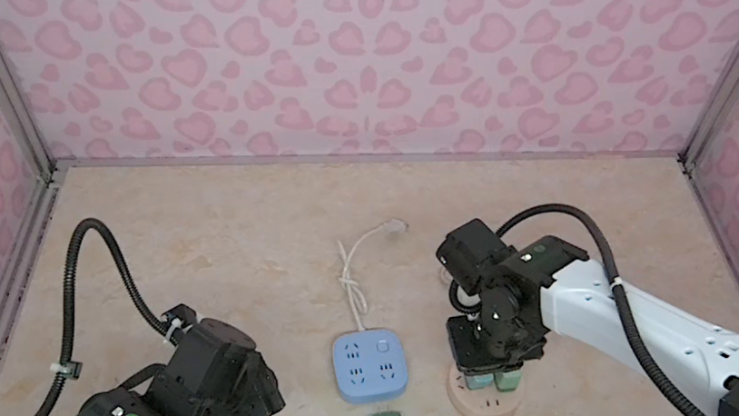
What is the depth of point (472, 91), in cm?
115.8
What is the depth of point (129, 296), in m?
0.704
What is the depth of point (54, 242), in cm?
113.9
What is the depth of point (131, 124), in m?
1.209
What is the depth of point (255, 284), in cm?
106.9
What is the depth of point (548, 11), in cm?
104.9
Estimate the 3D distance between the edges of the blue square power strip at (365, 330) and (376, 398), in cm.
9.6
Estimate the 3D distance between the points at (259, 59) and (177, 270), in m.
0.365
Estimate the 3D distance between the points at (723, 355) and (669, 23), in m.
0.728
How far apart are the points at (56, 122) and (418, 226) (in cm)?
66.0
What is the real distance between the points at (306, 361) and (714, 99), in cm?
82.0
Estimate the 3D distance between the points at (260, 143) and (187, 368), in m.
0.701
